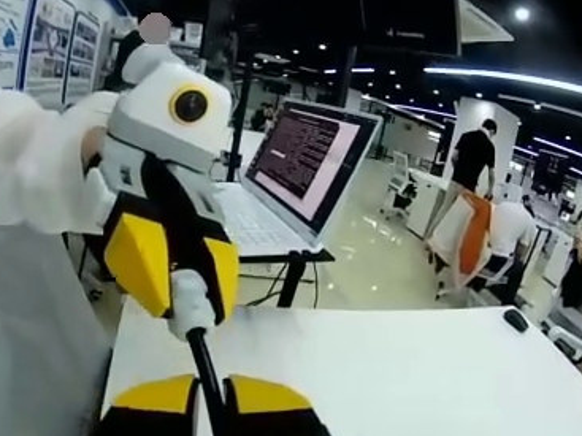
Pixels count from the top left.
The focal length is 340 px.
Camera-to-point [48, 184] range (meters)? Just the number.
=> 0.22
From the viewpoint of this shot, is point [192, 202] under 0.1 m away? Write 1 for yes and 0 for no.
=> 0
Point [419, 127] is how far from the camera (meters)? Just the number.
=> 5.42
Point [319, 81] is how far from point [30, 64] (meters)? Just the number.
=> 3.52
